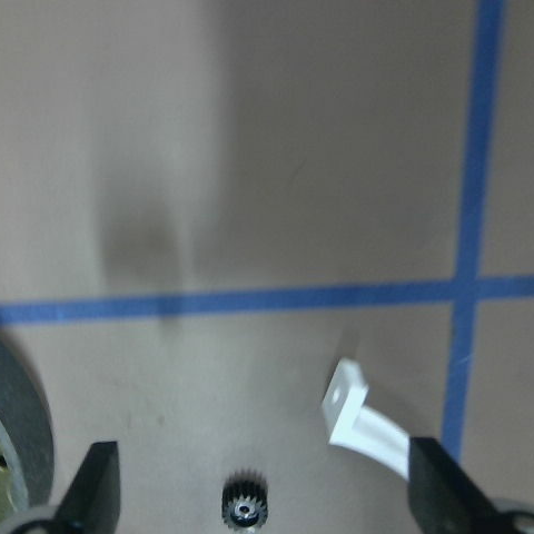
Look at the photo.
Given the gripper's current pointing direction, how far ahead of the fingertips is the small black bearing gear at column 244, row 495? About 73 mm, forward only.
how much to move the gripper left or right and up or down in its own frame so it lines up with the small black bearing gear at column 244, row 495 You'd move 2 mm left and 56 mm down.
